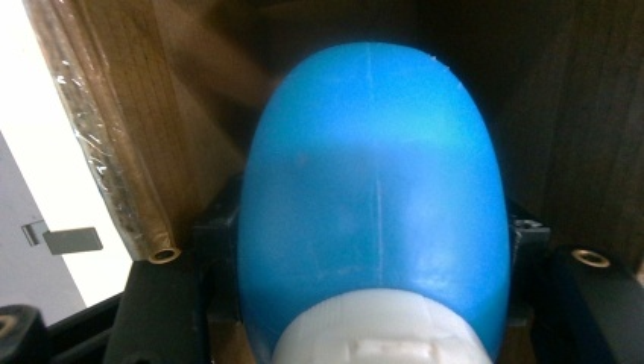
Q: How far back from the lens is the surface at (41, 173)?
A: 25.4 cm
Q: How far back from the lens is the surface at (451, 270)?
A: 6.5 cm
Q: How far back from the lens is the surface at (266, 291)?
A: 6.8 cm
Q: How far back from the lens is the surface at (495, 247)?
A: 7.1 cm
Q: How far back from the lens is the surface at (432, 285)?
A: 6.3 cm
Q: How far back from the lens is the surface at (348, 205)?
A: 6.7 cm
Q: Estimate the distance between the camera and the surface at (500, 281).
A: 7.1 cm
